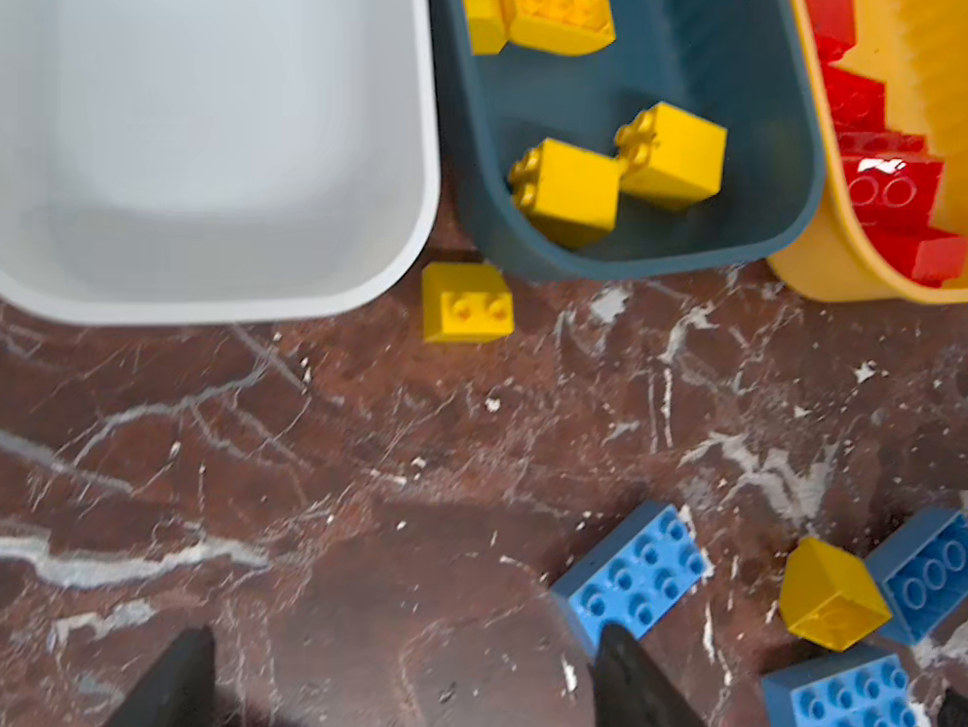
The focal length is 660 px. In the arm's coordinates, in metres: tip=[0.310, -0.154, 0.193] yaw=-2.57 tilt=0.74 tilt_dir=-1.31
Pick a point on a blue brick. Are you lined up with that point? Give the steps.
Blue brick: at (643, 566)
Spot straight below the gripper: (275, 538)
Gap right in the picture ~ 0.154 m
Gap up in the picture ~ -0.014 m
Picture right, in the arm's axes = (cos(yaw), sin(yaw)) = (cos(-2.57), sin(-2.57)) = (-0.841, -0.541)
Picture up, in the arm's axes = (-sin(yaw), cos(yaw)) = (0.541, -0.841)
Move = gap right * picture right + gap up * picture up = 0.154 * (-0.841, -0.541) + (-0.014) * (0.541, -0.841) = (-0.137, -0.072) m
New position = tip + move = (0.310, -0.154) + (-0.137, -0.072) = (0.173, -0.226) m
Distance to move = sqrt((-0.137)**2 + (-0.072)**2) = 0.155 m
Lined up (within 0.02 m)? 0.155 >= 0.02, so no
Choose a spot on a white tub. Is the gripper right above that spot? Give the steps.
White tub: at (182, 151)
Spot straight below the gripper: (275, 538)
Gap right in the picture ~ -0.045 m
Gap up in the picture ~ 0.149 m
Picture right, in the arm's axes = (cos(yaw), sin(yaw)) = (cos(-2.57), sin(-2.57)) = (-0.841, -0.541)
Picture up, in the arm's axes = (-sin(yaw), cos(yaw)) = (0.541, -0.841)
Move = gap right * picture right + gap up * picture up = -0.045 * (-0.841, -0.541) + 0.149 * (0.541, -0.841) = (0.118, -0.101) m
New position = tip + move = (0.310, -0.154) + (0.118, -0.101) = (0.428, -0.255) m
Distance to move = sqrt(0.118**2 + (-0.101)**2) = 0.155 m
Lined up (within 0.02 m)? 0.155 >= 0.02, so no
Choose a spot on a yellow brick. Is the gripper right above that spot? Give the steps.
Yellow brick: at (565, 183)
Spot straight below the gripper: (275, 538)
Gap right in the picture ~ 0.118 m
Gap up in the picture ~ 0.139 m
Picture right, in the arm's axes = (cos(yaw), sin(yaw)) = (cos(-2.57), sin(-2.57)) = (-0.841, -0.541)
Picture up, in the arm's axes = (-sin(yaw), cos(yaw)) = (0.541, -0.841)
Move = gap right * picture right + gap up * picture up = 0.118 * (-0.841, -0.541) + 0.139 * (0.541, -0.841) = (-0.024, -0.181) m
New position = tip + move = (0.310, -0.154) + (-0.024, -0.181) = (0.286, -0.335) m
Distance to move = sqrt((-0.024)**2 + (-0.181)**2) = 0.183 m
Lined up (within 0.02 m)? 0.183 >= 0.02, so no
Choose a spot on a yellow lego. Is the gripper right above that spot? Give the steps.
Yellow lego: at (559, 17)
Spot straight below the gripper: (275, 538)
Gap right in the picture ~ 0.123 m
Gap up in the picture ~ 0.221 m
Picture right, in the arm's axes = (cos(yaw), sin(yaw)) = (cos(-2.57), sin(-2.57)) = (-0.841, -0.541)
Picture up, in the arm's axes = (-sin(yaw), cos(yaw)) = (0.541, -0.841)
Move = gap right * picture right + gap up * picture up = 0.123 * (-0.841, -0.541) + 0.221 * (0.541, -0.841) = (0.016, -0.252) m
New position = tip + move = (0.310, -0.154) + (0.016, -0.252) = (0.326, -0.406) m
Distance to move = sqrt(0.016**2 + (-0.252)**2) = 0.253 m
Lined up (within 0.02 m)? 0.253 >= 0.02, so no
